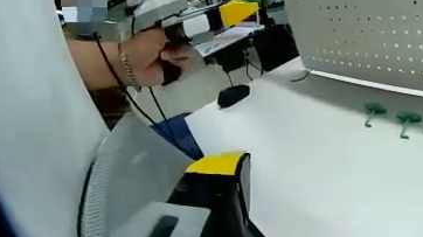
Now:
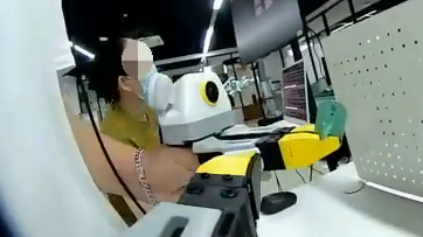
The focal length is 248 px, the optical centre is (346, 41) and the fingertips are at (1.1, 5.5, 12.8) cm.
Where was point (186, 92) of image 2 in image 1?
out of view
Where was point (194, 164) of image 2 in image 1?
[163, 40]
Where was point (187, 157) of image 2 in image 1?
[158, 33]
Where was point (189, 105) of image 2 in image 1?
out of view
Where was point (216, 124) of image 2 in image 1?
[176, 7]
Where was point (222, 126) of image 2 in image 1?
[180, 9]
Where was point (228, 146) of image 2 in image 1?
[186, 19]
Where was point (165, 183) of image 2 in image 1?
[142, 60]
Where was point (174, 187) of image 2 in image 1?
[149, 61]
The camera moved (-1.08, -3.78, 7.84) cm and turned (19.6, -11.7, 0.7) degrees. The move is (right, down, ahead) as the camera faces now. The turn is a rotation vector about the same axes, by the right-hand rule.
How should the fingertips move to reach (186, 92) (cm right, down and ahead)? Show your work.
In image 1: out of view, so can't triangulate
Estimated depth ≈ 19.2 cm
Right of the camera ≈ -15.0 cm
Down from the camera ≈ 4.8 cm
Offset = (right, down, depth) - fingertips = (-15.0, 4.8, 19.2) - (1.1, 5.5, 12.8) = (-16.1, -0.7, 6.4) cm
If I closed now, would that point be between the fingertips? no
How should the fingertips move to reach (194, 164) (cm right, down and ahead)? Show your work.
In image 1: (163, 40)
Lens distortion: too large to triangulate
Estimated depth ≈ 17.4 cm
Right of the camera ≈ -13.9 cm
Down from the camera ≈ 11.2 cm
Offset = (right, down, depth) - fingertips = (-13.9, 11.2, 17.4) - (1.1, 5.5, 12.8) = (-15.0, 5.7, 4.6) cm
If I closed now, would that point be between the fingertips? no
